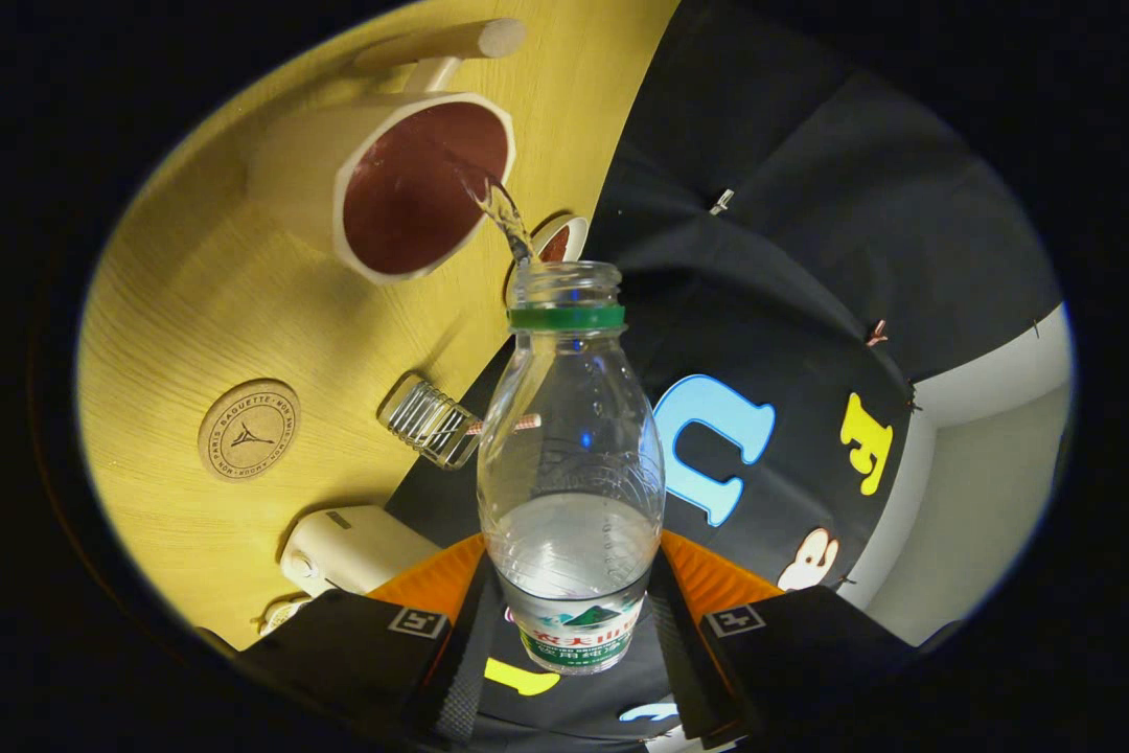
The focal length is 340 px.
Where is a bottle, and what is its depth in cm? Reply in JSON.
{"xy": [571, 484], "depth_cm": 9.2}
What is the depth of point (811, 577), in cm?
66.5
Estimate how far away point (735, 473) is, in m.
0.687
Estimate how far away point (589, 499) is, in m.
0.092
